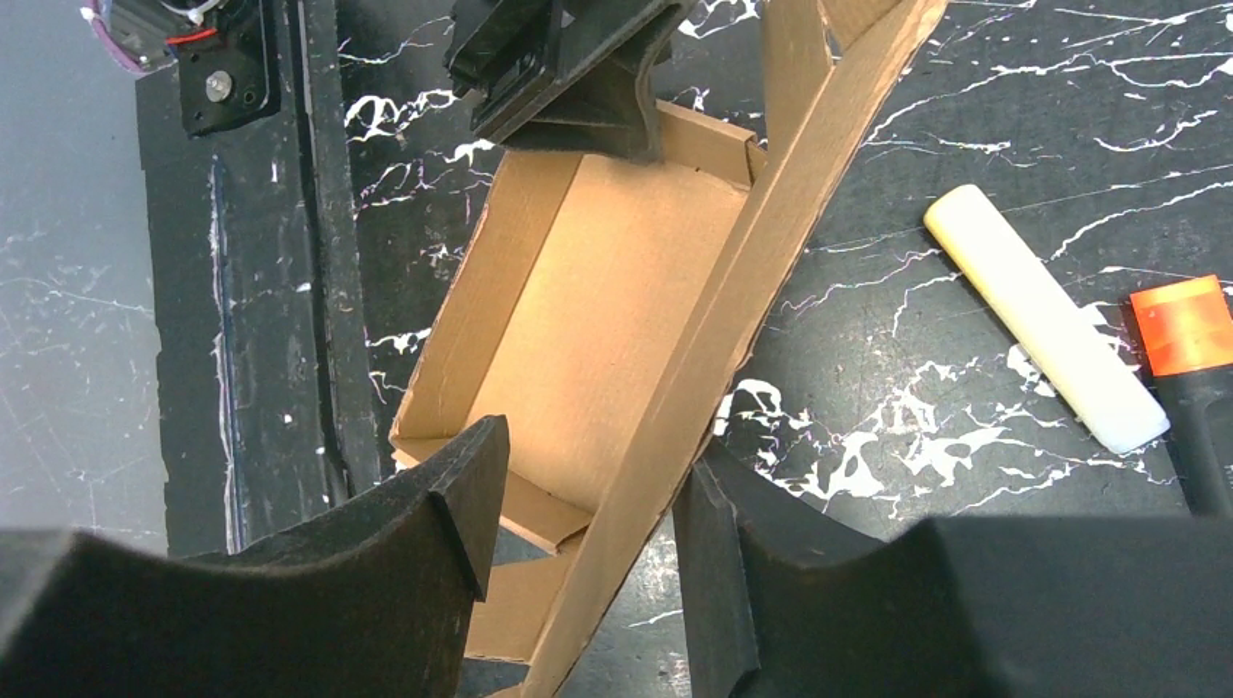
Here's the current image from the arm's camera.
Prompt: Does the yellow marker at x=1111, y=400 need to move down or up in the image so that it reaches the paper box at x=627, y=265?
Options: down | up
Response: up

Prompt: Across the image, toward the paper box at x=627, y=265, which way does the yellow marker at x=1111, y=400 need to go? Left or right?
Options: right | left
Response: left

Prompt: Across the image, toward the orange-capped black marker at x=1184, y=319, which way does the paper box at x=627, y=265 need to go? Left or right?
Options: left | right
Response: right

